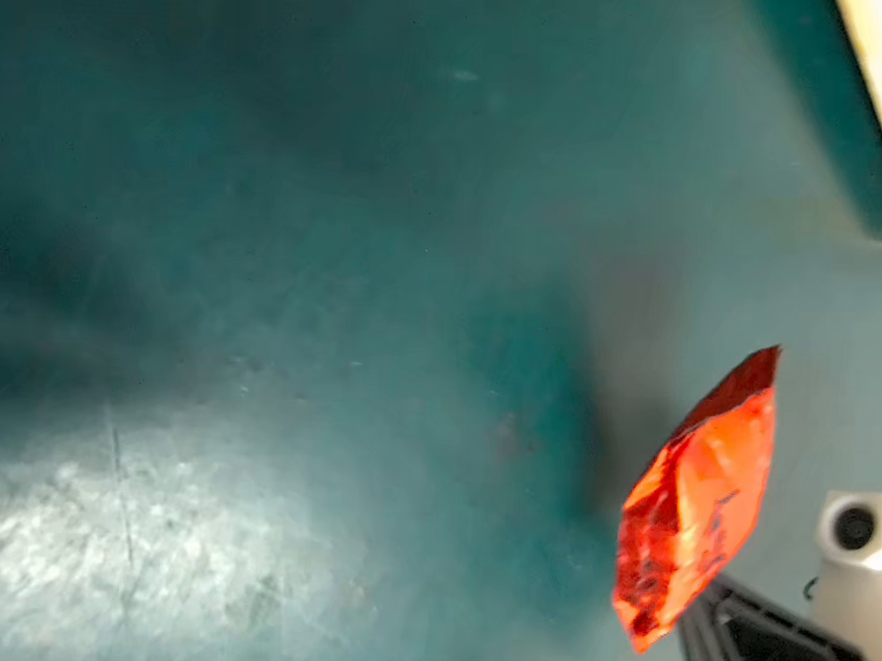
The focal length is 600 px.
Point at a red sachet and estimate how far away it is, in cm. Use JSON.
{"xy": [687, 521], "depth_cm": 18.3}
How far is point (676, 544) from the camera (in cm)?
18.4
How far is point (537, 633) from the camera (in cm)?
23.4
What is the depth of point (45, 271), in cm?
9.7
